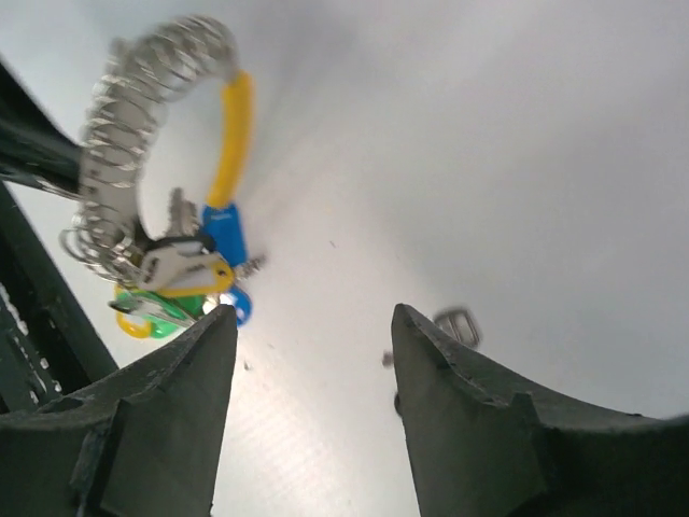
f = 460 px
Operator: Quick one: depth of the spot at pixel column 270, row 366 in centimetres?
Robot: 26.5
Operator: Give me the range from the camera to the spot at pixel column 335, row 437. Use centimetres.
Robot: 25.6
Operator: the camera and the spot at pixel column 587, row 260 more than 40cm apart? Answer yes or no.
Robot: No
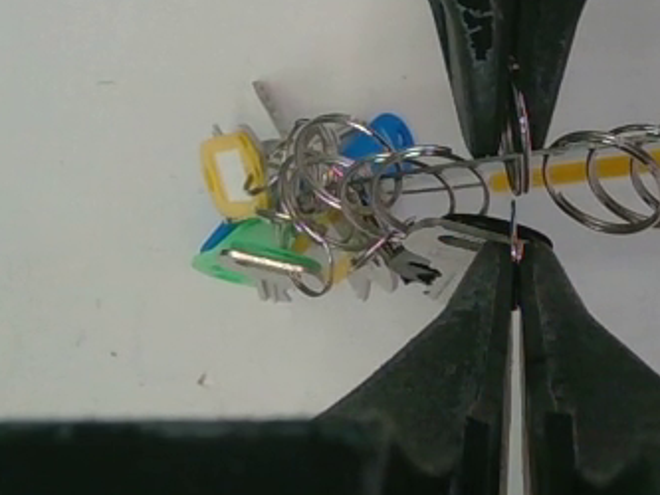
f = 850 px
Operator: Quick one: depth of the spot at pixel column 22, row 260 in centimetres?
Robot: 27.2
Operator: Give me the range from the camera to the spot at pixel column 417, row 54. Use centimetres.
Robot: 29.6
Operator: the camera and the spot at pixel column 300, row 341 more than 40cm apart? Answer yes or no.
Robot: No
